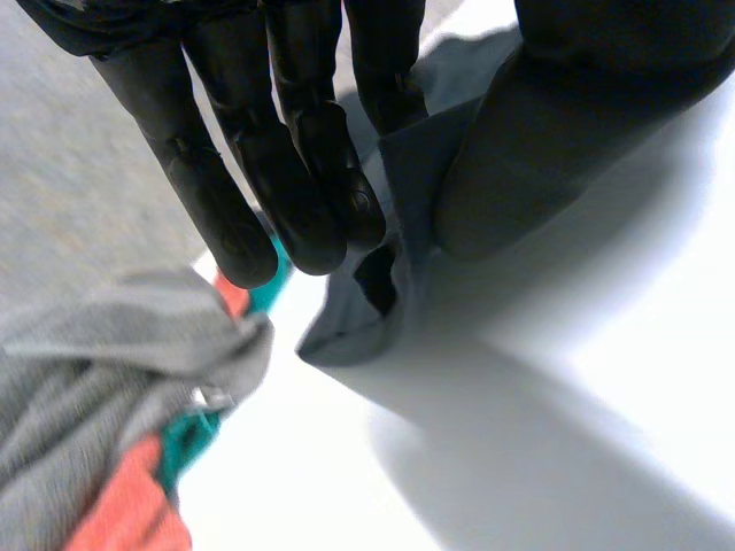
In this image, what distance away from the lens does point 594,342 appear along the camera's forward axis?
0.690 ft

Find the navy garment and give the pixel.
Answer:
(345, 328)

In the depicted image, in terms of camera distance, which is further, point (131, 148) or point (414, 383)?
point (131, 148)

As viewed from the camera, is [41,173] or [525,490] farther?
[41,173]

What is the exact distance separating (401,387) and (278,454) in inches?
3.49

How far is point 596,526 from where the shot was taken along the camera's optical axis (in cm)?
16.5

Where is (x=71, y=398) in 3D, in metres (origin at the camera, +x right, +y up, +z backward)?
(-0.197, -0.079, -0.297)

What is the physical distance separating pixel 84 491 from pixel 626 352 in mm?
305

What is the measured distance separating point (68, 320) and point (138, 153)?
1.296 ft

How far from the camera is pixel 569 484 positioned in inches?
7.04

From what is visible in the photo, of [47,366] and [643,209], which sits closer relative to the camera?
[643,209]

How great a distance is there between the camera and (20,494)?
0.26 m

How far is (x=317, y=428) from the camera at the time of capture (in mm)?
268

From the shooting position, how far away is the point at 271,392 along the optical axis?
12.54 inches

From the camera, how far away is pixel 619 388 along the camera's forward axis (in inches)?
7.53

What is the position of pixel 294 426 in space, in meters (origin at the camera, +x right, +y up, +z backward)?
(-0.046, -0.092, -0.280)

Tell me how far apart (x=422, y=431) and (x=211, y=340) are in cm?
16.9

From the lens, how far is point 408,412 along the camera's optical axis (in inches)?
9.36
